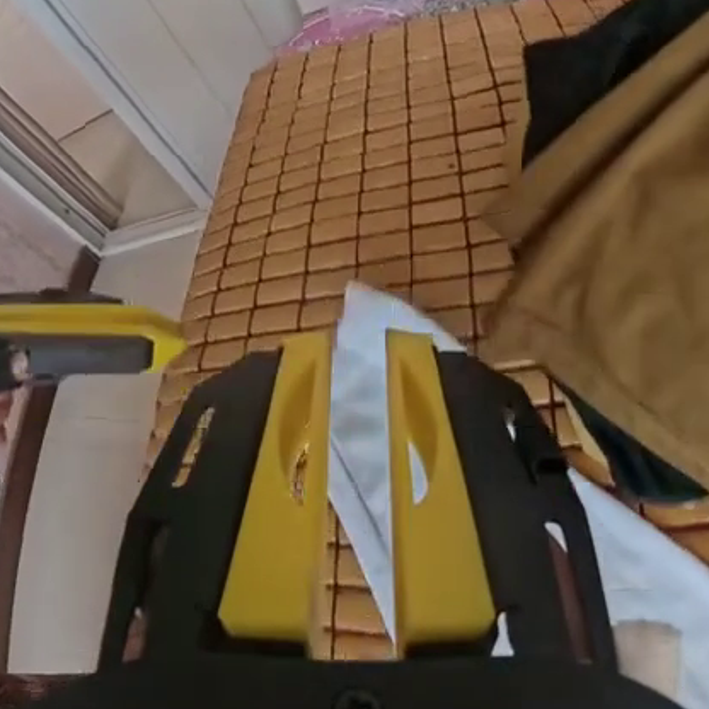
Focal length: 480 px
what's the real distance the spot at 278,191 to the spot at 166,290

85.6cm

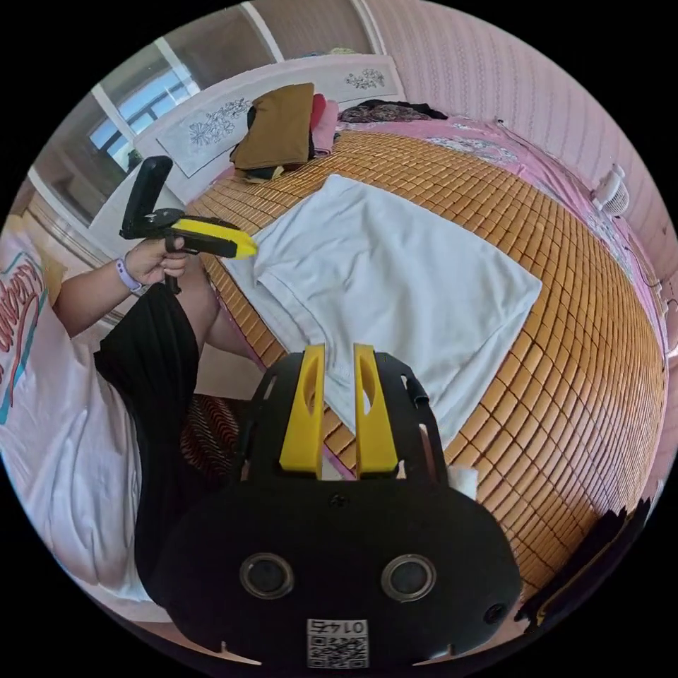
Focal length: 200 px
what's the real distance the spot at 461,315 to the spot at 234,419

53.8cm

